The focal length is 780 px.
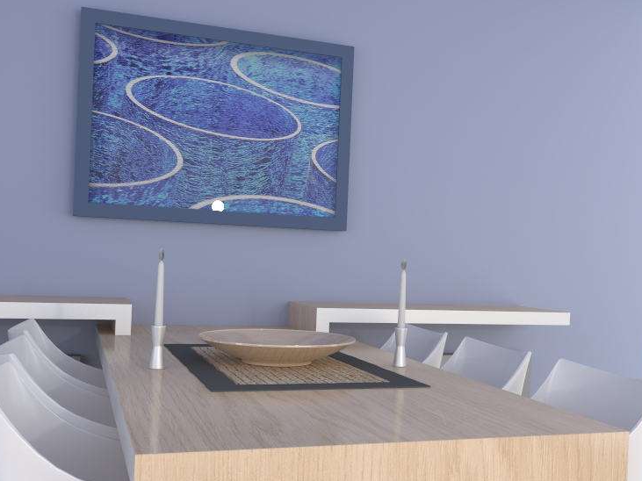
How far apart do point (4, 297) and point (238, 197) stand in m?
1.08

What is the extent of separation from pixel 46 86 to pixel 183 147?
2.07 ft

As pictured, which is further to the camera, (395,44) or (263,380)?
(395,44)

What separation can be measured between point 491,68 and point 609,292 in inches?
56.8

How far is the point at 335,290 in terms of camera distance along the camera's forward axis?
152 inches

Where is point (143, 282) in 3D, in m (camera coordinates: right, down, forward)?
(-0.80, 0.19, 3.59)

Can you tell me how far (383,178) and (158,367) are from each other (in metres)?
1.99

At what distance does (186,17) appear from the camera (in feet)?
12.0

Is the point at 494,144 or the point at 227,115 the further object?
the point at 494,144

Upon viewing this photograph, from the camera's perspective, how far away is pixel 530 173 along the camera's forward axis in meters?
4.20

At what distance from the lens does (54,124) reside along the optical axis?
349 cm

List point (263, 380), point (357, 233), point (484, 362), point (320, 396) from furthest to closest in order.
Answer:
1. point (357, 233)
2. point (484, 362)
3. point (263, 380)
4. point (320, 396)

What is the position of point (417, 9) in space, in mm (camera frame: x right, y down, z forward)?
(497, -1186, 4010)

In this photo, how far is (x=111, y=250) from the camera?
3.55m

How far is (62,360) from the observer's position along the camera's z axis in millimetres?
2925

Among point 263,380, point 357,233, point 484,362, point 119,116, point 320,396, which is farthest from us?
point 357,233

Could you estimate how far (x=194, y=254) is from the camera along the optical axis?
3.66 metres

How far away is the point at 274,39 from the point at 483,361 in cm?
187

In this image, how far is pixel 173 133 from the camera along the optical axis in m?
3.57

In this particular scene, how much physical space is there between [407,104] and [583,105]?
1080mm

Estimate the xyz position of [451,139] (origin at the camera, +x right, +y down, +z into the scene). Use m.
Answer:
(0.69, -0.53, 4.06)

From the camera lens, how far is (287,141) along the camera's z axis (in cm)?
373

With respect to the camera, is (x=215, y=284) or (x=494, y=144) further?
(x=494, y=144)
